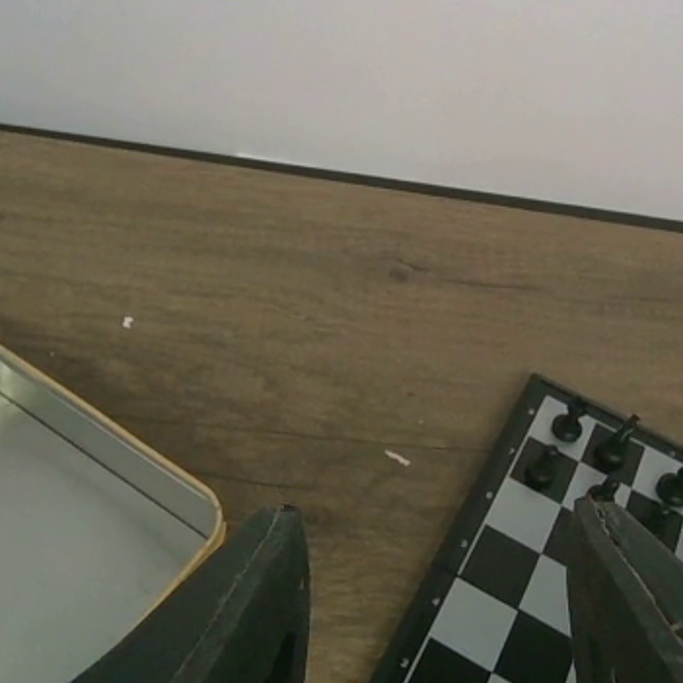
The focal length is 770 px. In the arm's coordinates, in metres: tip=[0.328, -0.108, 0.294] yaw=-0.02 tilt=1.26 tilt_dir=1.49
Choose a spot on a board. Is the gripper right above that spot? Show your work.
Board: pixel (477, 656)
Going straight down, the gripper lands: below the picture
Gap right in the picture ≈ 0.068 m
Gap up in the picture ≈ 0.087 m
Picture right, in the arm's axes = (cos(yaw), sin(yaw)) = (cos(-0.02), sin(-0.02)) = (1.000, -0.020)
Picture up, in the arm's axes = (-sin(yaw), cos(yaw)) = (0.020, 1.000)
Move = gap right × picture right + gap up × picture up = 0.068 × (1.000, -0.020) + 0.087 × (0.020, 1.000) = (0.070, 0.086) m
New position = tip + move = (0.328, -0.108) + (0.070, 0.086) = (0.398, -0.022) m
Length of the move = √(0.070² + 0.086²) = 0.111 m
Lined up (within 0.02 m)? 0.111 ≥ 0.02, so no
